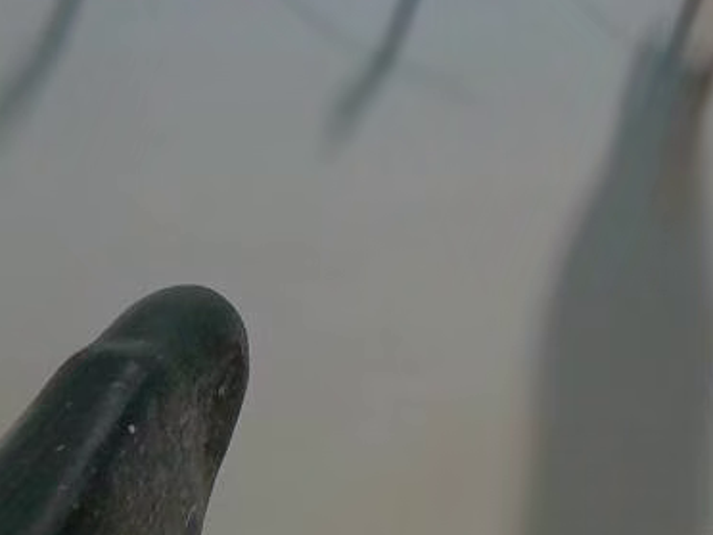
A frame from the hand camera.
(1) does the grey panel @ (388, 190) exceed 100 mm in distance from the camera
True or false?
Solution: true
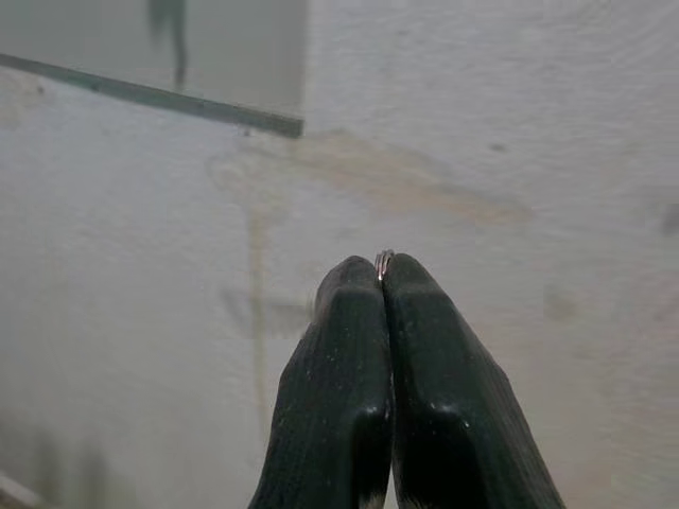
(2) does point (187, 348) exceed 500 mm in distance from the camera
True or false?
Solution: false
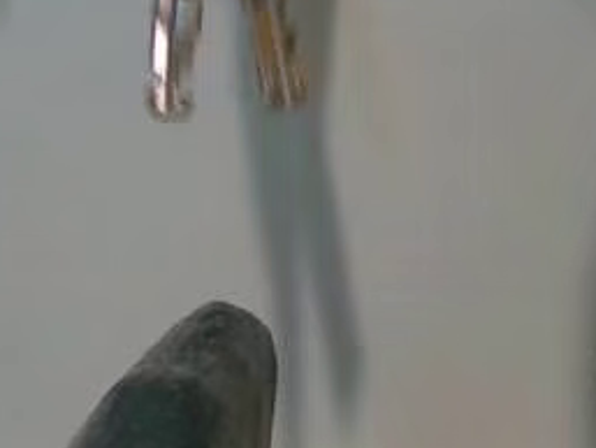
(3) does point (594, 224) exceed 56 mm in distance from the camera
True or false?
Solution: true
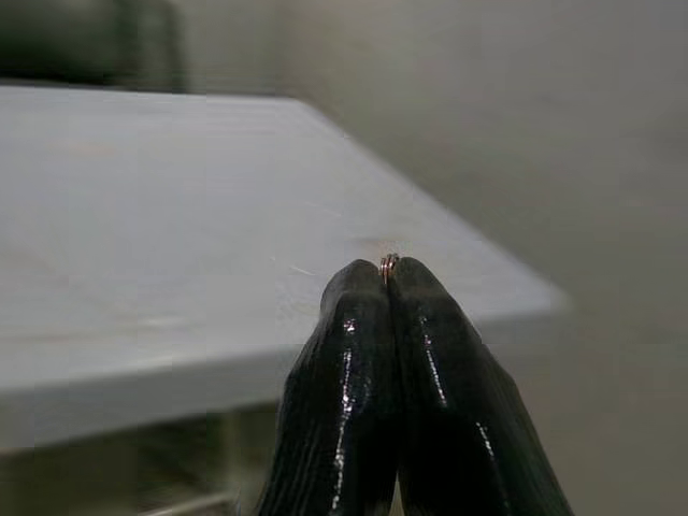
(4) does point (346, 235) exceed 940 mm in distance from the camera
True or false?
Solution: false
